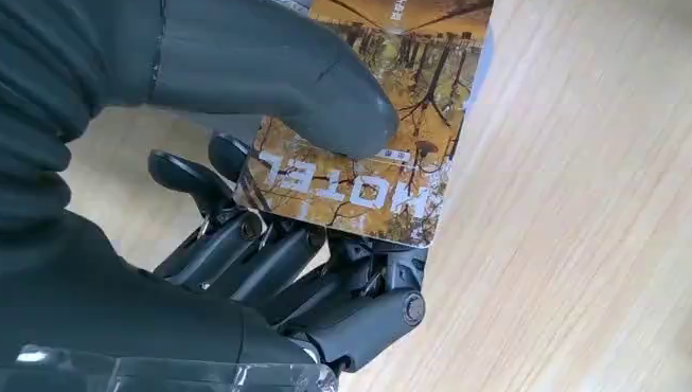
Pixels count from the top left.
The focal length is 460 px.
Between the spot at pixel (172, 137) and the spot at pixel (508, 118), the one closer to the camera is the spot at pixel (172, 137).
A string stretched from the spot at pixel (172, 137) to the spot at pixel (639, 228) would measure 24.1 centimeters.
The z-distance from the camera to the spot at pixel (135, 148) is 16.7 centimeters.
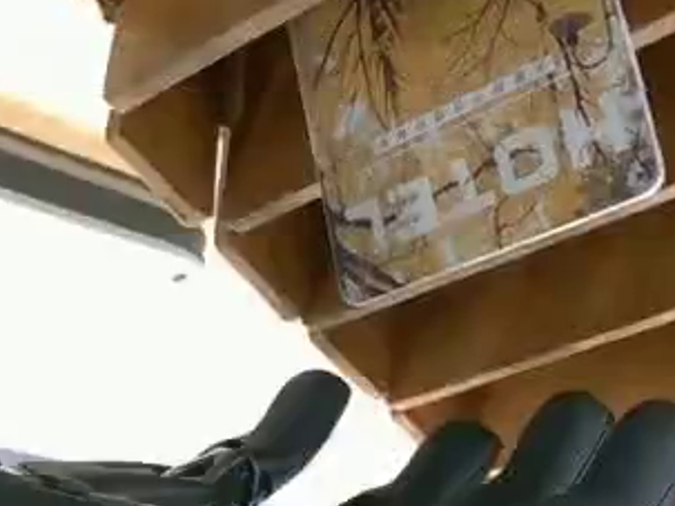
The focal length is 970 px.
Between the spot at pixel (506, 400) and the brown patterned hotel card at pixel (477, 83), the one closer to the camera is the brown patterned hotel card at pixel (477, 83).
A string stretched from the spot at pixel (593, 288) to the brown patterned hotel card at pixel (477, 83) would measure 4.9 centimeters.
The z-distance from the camera to the spot at pixel (593, 288) is 16.4 centimeters.
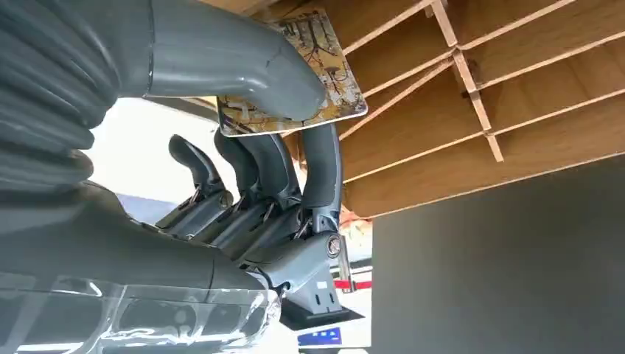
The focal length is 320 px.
Between the spot at pixel (298, 323) and the spot at pixel (454, 335), the one closer to the camera is the spot at pixel (454, 335).
A string stretched from the spot at pixel (536, 144) to the spot at pixel (600, 204) would measure 9.6 centimeters.
The z-distance from the camera to the spot at pixel (600, 204) is 21.2 centimeters.
